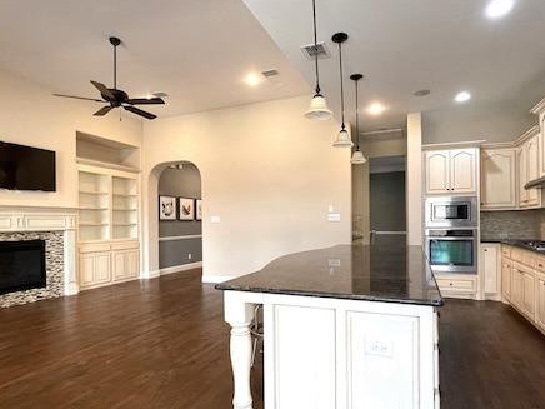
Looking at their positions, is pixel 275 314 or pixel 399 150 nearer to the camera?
pixel 275 314

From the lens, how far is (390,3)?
2586mm

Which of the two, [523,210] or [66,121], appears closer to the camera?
[523,210]

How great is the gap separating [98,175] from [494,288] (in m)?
6.96

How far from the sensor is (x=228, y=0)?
139 inches

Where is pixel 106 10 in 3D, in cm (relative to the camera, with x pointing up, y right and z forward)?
(191, -163, 372)

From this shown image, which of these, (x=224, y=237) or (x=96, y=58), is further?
(x=224, y=237)

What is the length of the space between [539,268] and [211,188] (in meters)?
5.22

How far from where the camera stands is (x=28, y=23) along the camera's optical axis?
4005 millimetres

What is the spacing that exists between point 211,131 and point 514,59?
491 cm

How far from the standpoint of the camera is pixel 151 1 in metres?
3.57

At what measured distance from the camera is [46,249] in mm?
5587

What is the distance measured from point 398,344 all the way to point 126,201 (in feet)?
23.0

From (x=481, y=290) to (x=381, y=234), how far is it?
14.8 feet

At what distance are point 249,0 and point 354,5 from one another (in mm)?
752

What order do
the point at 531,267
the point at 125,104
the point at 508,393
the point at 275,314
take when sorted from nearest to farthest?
1. the point at 275,314
2. the point at 508,393
3. the point at 531,267
4. the point at 125,104

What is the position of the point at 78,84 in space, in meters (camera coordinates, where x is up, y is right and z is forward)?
(1.79, -2.90, 5.60)

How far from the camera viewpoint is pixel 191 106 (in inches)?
262

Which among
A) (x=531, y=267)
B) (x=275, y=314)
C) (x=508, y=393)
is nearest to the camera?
(x=275, y=314)

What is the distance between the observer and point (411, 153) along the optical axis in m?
5.07

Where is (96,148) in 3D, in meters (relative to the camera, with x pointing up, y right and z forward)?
(1.09, -3.45, 7.30)

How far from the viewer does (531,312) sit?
348 cm

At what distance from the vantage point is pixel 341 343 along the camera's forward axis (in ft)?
5.25
